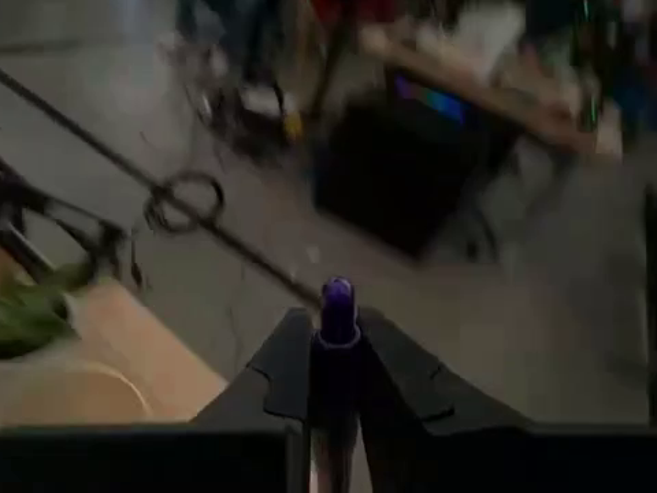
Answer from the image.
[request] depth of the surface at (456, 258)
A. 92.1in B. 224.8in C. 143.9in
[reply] A
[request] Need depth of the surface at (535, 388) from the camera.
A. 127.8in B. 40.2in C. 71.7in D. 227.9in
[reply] C
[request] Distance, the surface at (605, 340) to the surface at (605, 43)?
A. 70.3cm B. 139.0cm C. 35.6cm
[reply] B
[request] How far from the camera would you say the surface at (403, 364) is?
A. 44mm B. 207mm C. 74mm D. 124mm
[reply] C
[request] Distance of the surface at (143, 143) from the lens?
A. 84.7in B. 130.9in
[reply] A
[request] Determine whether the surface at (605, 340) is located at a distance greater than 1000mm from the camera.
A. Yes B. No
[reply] A
